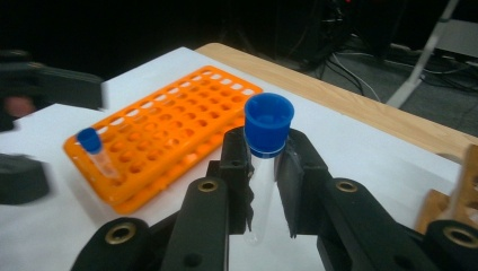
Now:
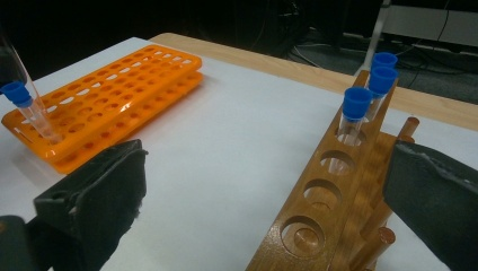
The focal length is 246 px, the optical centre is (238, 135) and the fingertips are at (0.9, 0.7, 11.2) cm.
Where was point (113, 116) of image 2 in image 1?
[175, 156]
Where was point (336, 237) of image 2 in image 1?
out of view
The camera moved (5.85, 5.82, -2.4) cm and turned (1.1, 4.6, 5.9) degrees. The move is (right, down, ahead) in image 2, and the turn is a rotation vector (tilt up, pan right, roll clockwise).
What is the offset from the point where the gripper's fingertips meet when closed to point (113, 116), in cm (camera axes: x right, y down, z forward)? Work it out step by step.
Match in image 1: (175, 156)
Lens distortion: small
With the camera's turn undone = (175, 156) rotated by (-1.1, -4.6, -5.9) degrees = (156, 169)
Shift in y = 169 - 116 = 53 px
Pixels from centre = 169 - 135 = 34 px
Depth = (focal length × move down - pixels from centre × move ahead) / shift = (246 × 5.82 - 34 × (-2.4)) / 53 = (1431.72 - (-81.6)) / 53 = 1513.32 / 53 = 28.6 cm
Right of the camera ≈ -14.7 cm
Down from the camera ≈ -2.1 cm
Offset = (right, down, depth) - fingertips = (-14.7, -2.1, 28.6) - (0.9, 0.7, 11.2) = (-15.6, -2.8, 17.4) cm
Between the fingers? no
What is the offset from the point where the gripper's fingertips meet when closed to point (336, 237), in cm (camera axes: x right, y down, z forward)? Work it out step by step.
Match in image 1: out of view, so can't triangulate
Depth by eye ≈ 13.0 cm
Right of the camera = (x - centre x) × depth / focal length = (336 - 238) × 13.0 / 246 = 5.2 cm
Down from the camera = (y - centre y) × depth / focal length = (237 - 135) × 13.0 / 246 = 5.4 cm
Offset = (right, down, depth) - fingertips = (5.2, 5.4, 13.0) - (0.9, 0.7, 11.2) = (4.3, 4.7, 1.8) cm
Between the fingers? no
